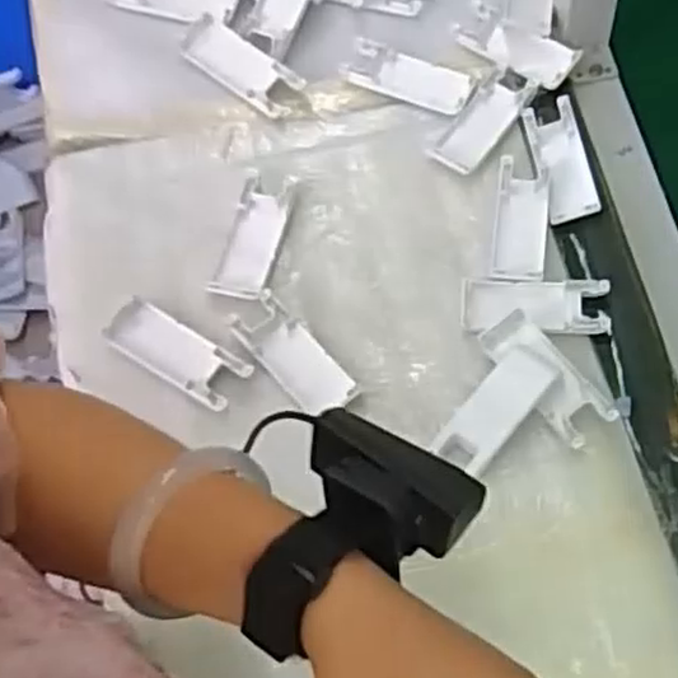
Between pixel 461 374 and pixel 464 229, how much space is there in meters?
0.115

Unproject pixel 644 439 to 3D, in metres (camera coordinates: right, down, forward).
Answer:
(0.209, 0.069, 0.582)

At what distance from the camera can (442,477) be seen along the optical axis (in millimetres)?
344

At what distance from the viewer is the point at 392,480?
33.8 cm

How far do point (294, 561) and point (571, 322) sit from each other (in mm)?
362

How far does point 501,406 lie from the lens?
589 mm

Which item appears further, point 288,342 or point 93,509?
point 288,342

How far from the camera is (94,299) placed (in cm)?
67.0

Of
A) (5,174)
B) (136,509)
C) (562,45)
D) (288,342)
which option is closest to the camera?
(136,509)

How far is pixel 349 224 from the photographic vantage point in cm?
67.4

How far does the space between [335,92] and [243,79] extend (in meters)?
0.071

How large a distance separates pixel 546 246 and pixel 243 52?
28.9cm

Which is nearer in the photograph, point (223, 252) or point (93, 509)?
point (93, 509)

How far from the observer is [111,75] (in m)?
0.740

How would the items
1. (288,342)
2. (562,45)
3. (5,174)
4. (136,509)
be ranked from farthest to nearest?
(5,174), (562,45), (288,342), (136,509)

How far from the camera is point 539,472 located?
22.45 inches

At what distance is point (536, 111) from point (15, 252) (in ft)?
1.908

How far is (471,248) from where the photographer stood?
648 mm

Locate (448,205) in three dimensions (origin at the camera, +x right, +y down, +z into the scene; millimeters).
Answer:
(84, -100, 668)

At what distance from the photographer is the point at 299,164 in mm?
695

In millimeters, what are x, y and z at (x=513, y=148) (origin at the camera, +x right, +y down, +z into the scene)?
(135, -147, 679)

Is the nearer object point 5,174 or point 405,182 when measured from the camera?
point 405,182

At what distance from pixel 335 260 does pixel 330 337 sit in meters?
0.062
